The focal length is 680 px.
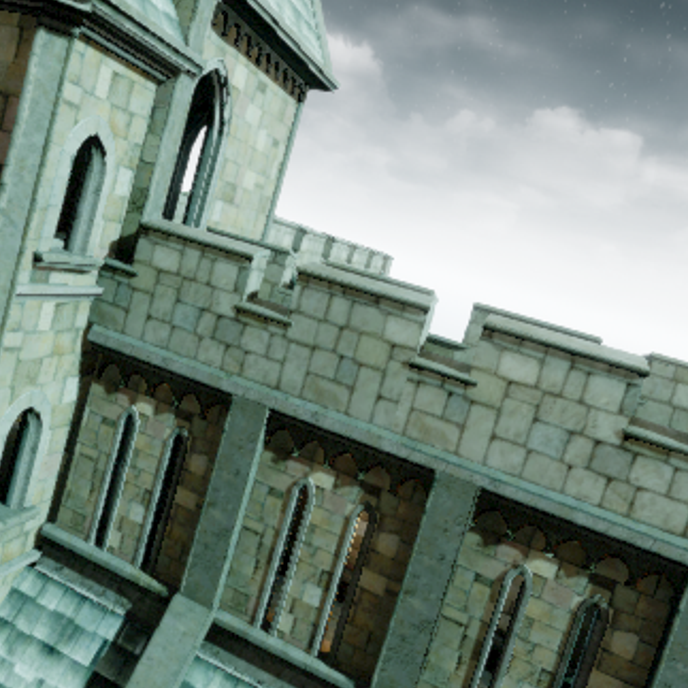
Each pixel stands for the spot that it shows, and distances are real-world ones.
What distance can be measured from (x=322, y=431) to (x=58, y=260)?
15.3 feet

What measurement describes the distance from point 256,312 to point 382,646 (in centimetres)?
511

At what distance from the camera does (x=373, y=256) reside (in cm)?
2980

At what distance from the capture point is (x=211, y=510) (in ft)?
35.1

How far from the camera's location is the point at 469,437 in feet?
31.8

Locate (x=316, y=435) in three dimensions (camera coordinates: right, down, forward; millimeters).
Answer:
(-468, 1346, 10388)

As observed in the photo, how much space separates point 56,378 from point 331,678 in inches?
246

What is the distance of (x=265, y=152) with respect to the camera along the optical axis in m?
15.8

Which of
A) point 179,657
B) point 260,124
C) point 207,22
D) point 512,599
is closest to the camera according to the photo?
point 179,657

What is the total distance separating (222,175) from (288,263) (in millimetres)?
2392

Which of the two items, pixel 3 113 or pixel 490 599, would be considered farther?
pixel 490 599

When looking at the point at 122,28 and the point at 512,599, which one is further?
the point at 512,599

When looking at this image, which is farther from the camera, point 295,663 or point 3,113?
point 295,663

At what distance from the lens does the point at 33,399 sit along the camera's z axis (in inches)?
409

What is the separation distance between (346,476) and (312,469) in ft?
1.75

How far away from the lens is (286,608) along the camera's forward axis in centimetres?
1075

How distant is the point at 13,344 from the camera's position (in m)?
9.58

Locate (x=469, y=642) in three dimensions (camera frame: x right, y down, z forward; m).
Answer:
(1.68, 4.11, 10.08)

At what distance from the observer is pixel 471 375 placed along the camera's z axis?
9640 millimetres

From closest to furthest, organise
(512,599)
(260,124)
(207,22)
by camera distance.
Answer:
(207,22) → (512,599) → (260,124)

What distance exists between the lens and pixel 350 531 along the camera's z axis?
10373 millimetres

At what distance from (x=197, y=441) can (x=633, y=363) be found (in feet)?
21.2

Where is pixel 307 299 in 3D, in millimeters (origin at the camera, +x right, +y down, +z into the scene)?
(-581, -692, 10131)
